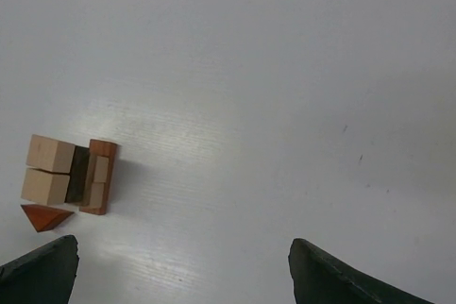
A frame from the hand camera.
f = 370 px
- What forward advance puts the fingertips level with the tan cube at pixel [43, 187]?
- Approx. 5.8 inches
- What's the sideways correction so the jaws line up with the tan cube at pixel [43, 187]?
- Left by 5.4 inches
